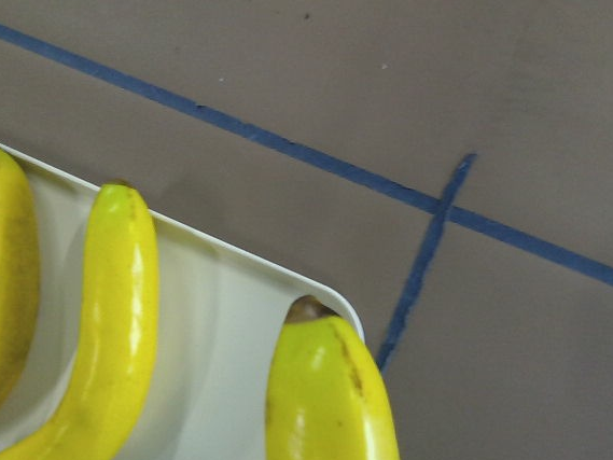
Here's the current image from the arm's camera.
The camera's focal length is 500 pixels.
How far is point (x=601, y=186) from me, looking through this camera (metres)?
Around 0.292 m.
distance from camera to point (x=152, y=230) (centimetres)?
Around 29.0 cm.
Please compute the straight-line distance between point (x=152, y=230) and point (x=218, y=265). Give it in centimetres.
Around 4.4 cm.
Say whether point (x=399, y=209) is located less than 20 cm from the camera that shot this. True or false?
False.
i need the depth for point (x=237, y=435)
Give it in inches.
Around 11.3 in.
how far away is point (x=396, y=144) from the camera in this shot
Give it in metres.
Around 0.308 m.
